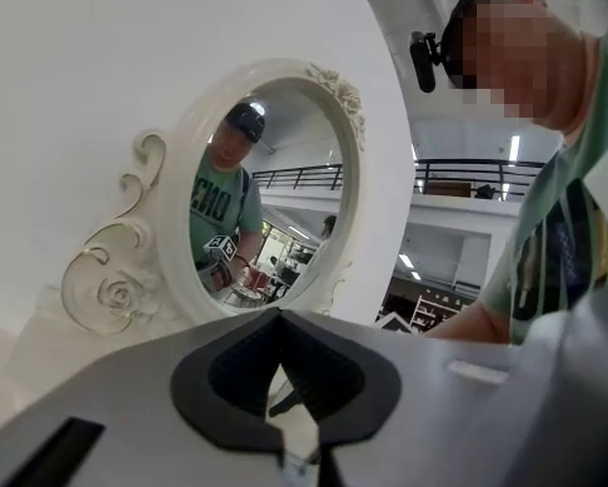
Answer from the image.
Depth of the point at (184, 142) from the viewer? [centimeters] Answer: approx. 20.8 cm
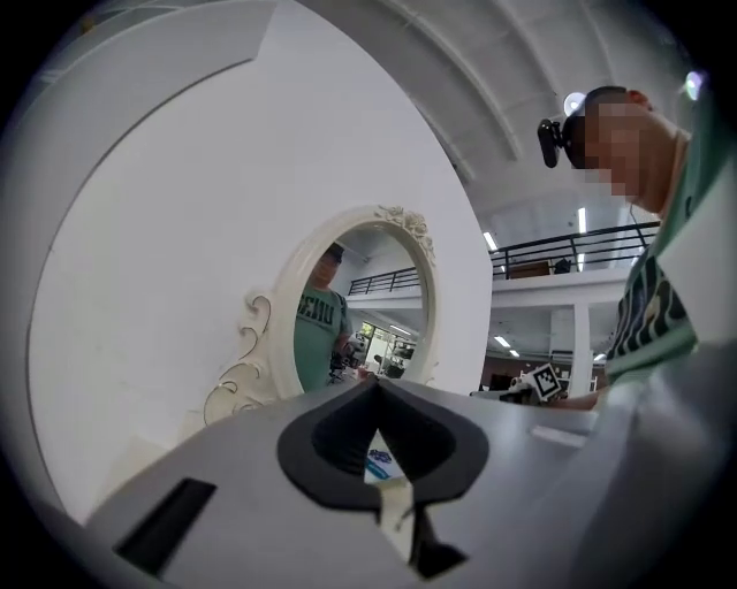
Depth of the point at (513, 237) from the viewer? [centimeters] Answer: approx. 453.2 cm
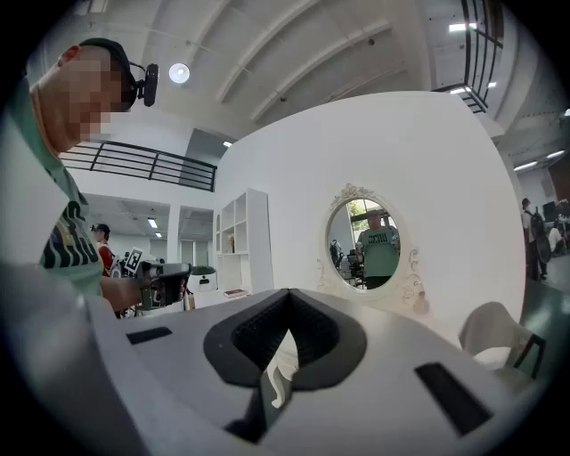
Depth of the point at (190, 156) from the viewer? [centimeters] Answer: approx. 338.6 cm
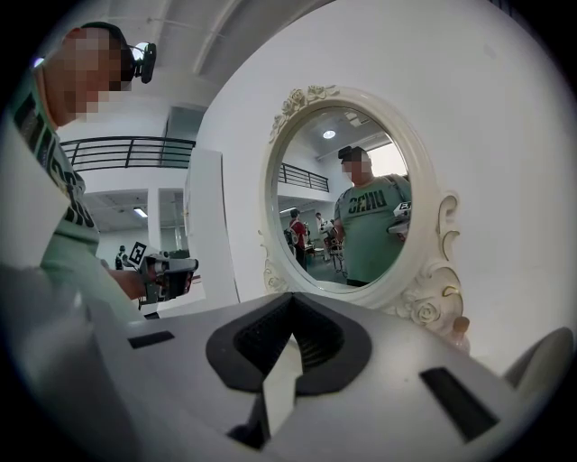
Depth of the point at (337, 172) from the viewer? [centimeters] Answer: approx. 37.3 cm
